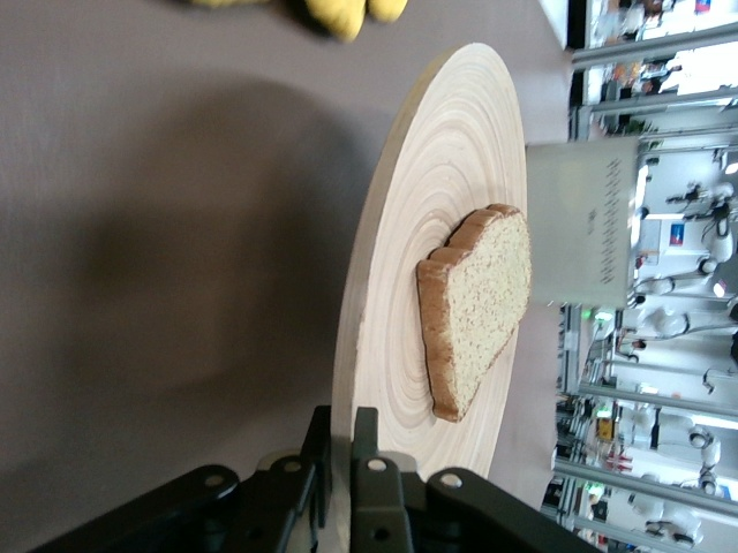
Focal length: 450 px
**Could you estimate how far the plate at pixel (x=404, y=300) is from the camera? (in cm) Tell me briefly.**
Depth: 22.8 centimetres.

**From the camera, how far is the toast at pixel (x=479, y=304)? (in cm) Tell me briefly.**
That's 27.5 centimetres.

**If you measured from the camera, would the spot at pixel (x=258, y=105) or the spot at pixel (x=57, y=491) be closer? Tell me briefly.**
The nearer one is the spot at pixel (x=57, y=491).

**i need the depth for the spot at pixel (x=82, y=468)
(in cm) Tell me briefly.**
About 16.3 centimetres from the camera.

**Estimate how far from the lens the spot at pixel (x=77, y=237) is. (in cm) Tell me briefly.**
About 15.7 centimetres.

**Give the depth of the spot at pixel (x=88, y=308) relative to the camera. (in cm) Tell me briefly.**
16.1 centimetres, roughly.

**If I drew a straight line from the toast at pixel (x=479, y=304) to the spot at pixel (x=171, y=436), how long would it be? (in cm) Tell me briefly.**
Best guess: 18.1 centimetres.

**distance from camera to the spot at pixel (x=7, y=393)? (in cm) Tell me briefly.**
Roughly 14.1 centimetres.

